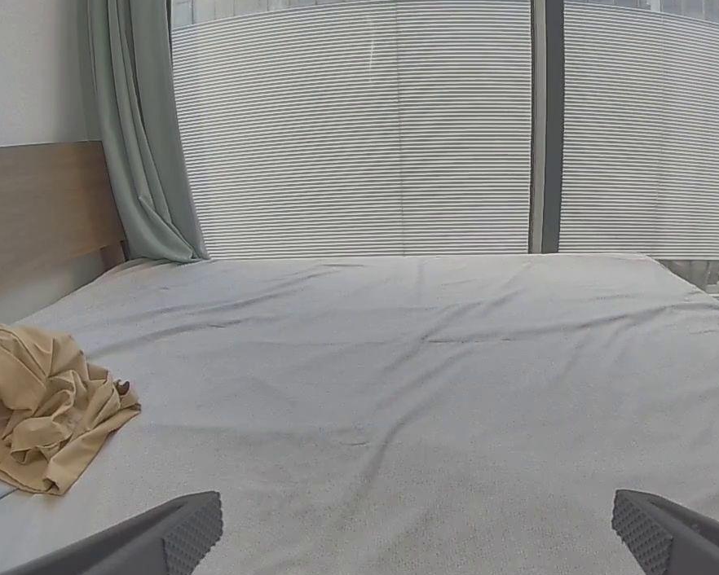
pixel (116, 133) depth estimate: 4.5 feet
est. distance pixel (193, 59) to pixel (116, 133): 1.3 feet
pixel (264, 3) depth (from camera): 4.5 feet
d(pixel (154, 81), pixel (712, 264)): 7.3 feet
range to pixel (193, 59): 4.8 feet
